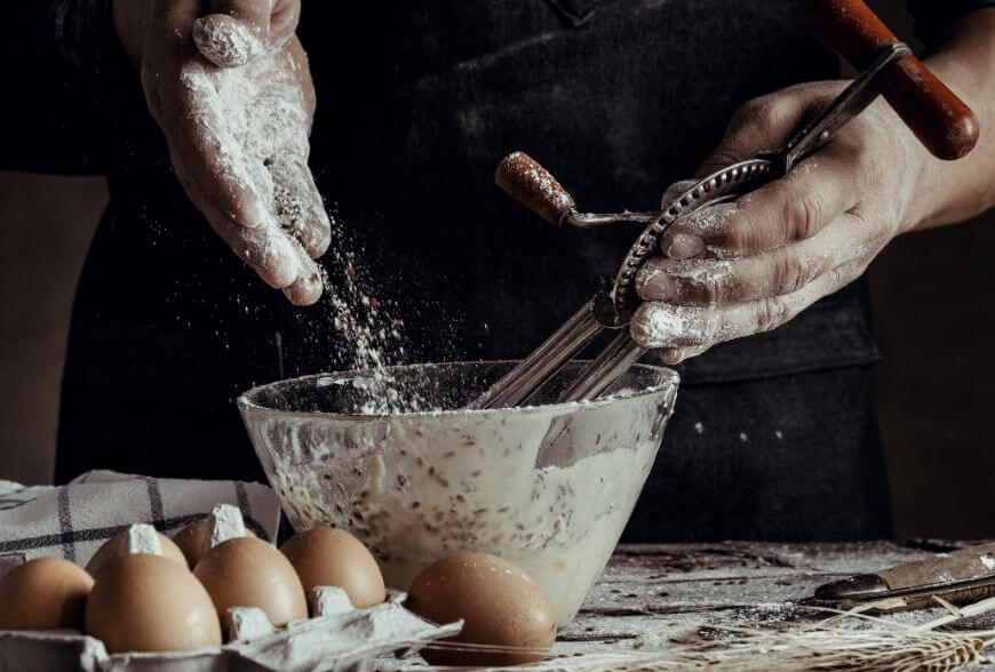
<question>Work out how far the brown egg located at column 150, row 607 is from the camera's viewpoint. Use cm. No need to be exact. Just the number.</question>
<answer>67</answer>
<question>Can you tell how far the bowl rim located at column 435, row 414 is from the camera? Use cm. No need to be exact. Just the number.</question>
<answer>79</answer>
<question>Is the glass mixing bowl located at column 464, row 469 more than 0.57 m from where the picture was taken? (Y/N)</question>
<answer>Y</answer>
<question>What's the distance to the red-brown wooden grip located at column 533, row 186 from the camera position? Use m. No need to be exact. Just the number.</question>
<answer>0.86</answer>
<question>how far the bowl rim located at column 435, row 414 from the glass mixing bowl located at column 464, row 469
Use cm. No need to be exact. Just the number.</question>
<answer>3</answer>
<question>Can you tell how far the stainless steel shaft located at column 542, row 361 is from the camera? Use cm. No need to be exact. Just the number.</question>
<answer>85</answer>
